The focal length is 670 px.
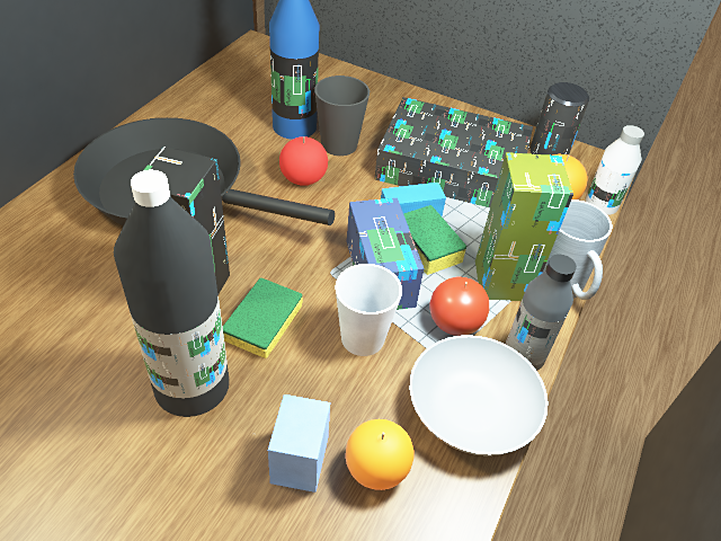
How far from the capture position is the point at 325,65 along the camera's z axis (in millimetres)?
1297

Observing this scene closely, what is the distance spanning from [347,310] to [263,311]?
133mm

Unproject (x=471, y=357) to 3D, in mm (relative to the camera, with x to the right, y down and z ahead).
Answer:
(137, 108, 826)

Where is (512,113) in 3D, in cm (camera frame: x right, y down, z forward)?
(29.5, -30.6, 130.3)

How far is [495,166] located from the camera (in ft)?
3.338

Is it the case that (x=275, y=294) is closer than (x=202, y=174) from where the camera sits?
No

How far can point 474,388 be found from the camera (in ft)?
2.664

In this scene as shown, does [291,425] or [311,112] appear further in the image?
[311,112]

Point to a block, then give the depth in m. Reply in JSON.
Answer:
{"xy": [299, 443], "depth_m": 0.668}

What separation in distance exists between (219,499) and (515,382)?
0.367 metres

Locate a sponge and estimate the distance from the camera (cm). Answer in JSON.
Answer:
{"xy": [261, 317], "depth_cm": 83.8}

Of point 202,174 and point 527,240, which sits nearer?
point 202,174

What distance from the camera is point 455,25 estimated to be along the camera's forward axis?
124.2cm

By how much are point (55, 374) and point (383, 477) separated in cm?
40.8

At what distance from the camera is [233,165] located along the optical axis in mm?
1024

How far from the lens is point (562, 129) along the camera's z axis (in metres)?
1.074

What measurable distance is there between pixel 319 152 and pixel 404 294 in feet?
0.920

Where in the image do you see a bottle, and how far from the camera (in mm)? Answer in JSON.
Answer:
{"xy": [172, 299], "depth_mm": 614}

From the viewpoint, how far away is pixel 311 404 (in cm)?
70.0

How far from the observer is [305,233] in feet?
3.211

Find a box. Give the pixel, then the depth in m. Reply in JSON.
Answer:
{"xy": [522, 223], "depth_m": 0.809}
